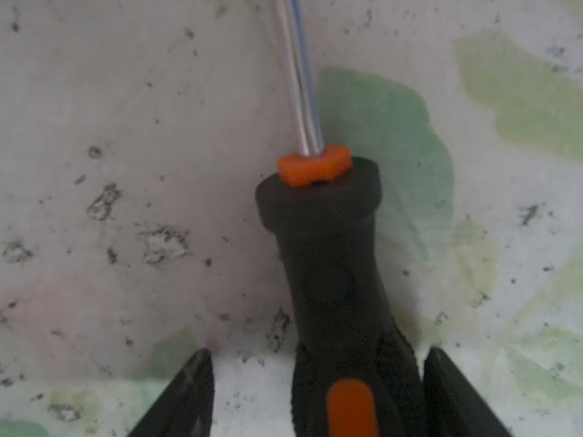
Query: So how far away from us is the point at (532,291) in this picture, in inches? Answer in JSON.
Result: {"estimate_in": 3.9}
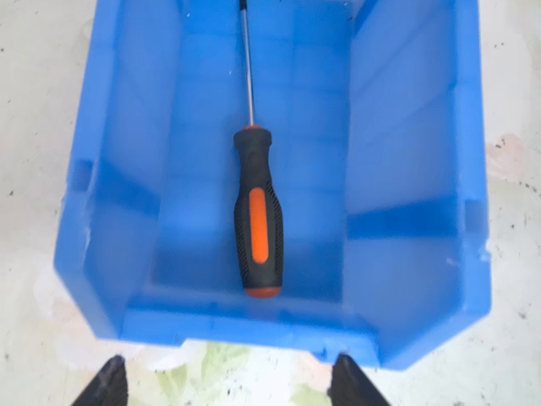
Query: So how far away from us is the point at (511,264) in this picture, in inches? Answer in JSON.
Result: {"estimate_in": 10.1}
